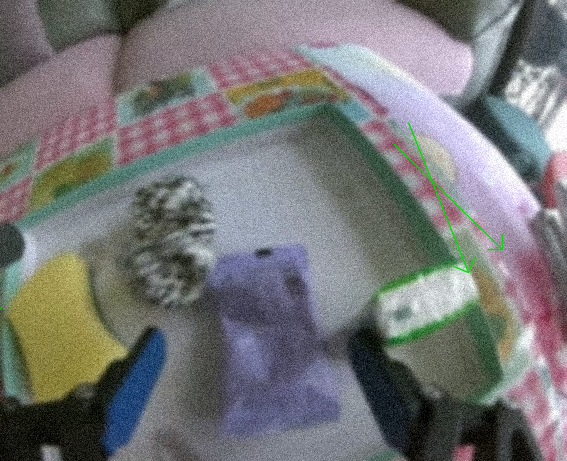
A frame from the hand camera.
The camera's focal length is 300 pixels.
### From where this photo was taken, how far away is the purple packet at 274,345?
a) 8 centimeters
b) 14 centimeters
b)

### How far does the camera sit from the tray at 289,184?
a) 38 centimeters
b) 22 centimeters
b)

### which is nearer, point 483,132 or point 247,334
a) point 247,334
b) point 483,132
a)

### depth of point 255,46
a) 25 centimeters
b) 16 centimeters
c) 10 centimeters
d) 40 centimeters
d)

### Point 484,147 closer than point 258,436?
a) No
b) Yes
a)

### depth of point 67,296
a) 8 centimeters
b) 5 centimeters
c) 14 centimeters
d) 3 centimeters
c)

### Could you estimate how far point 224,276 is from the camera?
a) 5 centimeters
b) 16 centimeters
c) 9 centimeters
b)

